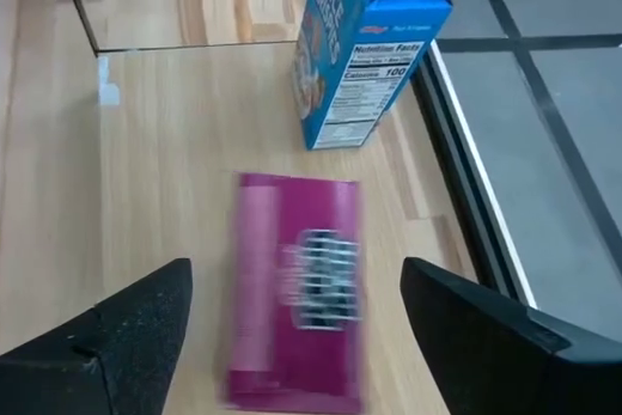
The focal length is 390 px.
What's the camera's distance to the blue cereal box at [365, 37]? A rough figure will do.
18 cm
Does the robot need to move its hand up or down, as its camera sees things, to point at the blue cereal box?
up
From the wrist camera view, is the blue cereal box on the gripper's left side?
no
